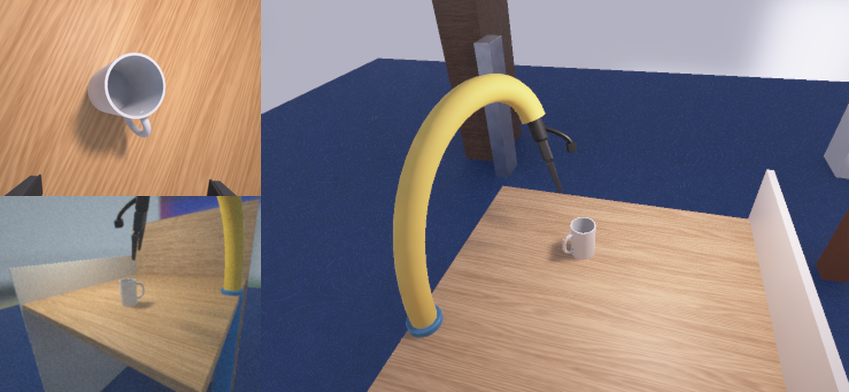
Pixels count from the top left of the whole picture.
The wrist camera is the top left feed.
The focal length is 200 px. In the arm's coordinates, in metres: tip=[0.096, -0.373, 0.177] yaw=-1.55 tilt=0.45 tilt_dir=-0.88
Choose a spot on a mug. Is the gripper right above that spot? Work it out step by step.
Mug: at (129, 90)
Spot straight below the gripper: (77, 128)
Error right in the image ≈ 0.081 m
Error up in the image ≈ 0.064 m
Image right, in the arm's axes = (cos(yaw), sin(yaw)) = (cos(-1.55), sin(-1.55)) = (0.021, -1.000)
Image up, in the arm's axes = (-sin(yaw), cos(yaw)) = (1.000, 0.021)
Move = error right · image right + error up · image up = 0.081 · (0.021, -1.000) + 0.064 · (1.000, 0.021) = (0.066, -0.080) m
Goal = tip + move = (0.096, -0.373) + (0.066, -0.080) = (0.162, -0.453) m
Distance to move = √(0.066² + (-0.080)²) = 0.104 m
Lined up (within 0.02 m)? 0.104 ≥ 0.02, so no
